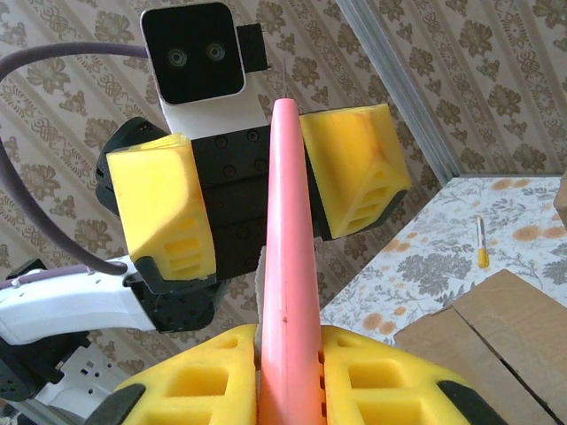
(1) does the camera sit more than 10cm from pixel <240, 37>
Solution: Yep.
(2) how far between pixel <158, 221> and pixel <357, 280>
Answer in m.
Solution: 0.725m.
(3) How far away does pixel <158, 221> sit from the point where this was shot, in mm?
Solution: 97mm.
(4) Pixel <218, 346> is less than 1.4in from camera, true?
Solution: Nope.
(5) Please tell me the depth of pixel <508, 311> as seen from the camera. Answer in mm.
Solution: 306mm.
